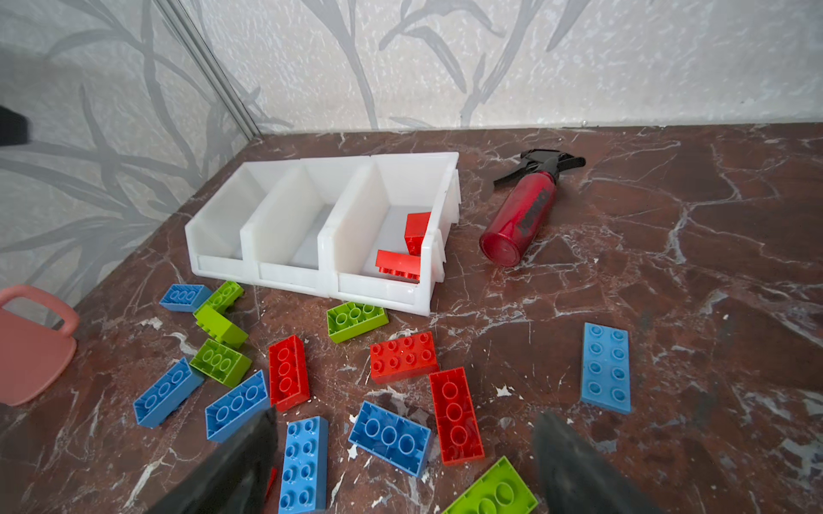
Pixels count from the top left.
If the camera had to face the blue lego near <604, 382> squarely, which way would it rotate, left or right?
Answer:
Right
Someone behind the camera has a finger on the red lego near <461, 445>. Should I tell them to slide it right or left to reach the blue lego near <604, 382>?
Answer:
Right
